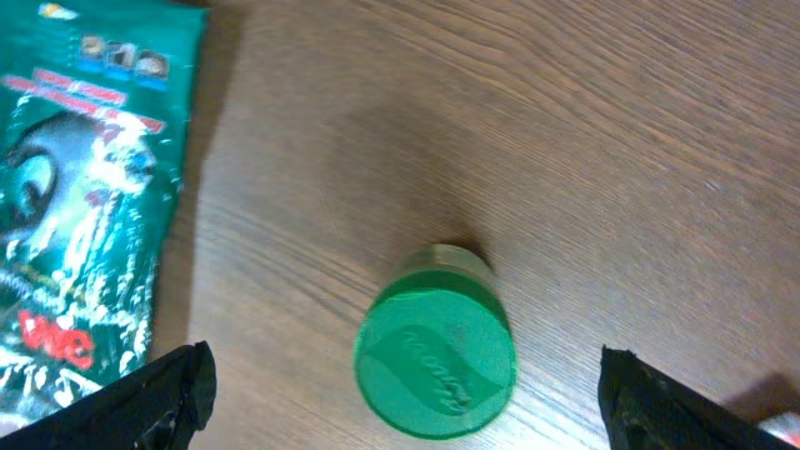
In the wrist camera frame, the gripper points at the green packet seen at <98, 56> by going up.
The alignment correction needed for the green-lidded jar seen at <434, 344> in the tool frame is 1 cm to the right and 4 cm down.
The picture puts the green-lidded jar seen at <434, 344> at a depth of 16 cm.
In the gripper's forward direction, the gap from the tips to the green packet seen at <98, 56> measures 17 cm.
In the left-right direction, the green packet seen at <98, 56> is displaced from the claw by 17 cm to the left.
